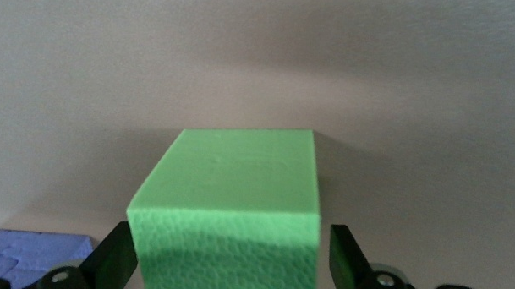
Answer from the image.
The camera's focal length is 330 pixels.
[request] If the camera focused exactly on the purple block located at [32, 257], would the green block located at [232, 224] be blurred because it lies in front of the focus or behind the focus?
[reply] in front of the focus
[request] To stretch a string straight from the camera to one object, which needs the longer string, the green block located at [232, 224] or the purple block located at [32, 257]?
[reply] the purple block
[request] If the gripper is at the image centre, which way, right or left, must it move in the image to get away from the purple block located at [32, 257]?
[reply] right
